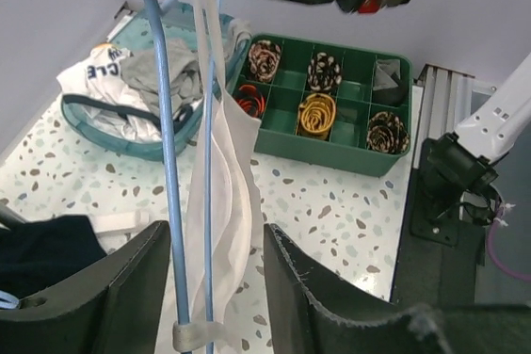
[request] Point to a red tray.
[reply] No red tray in view, so I can't say.
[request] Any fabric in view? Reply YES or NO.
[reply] YES
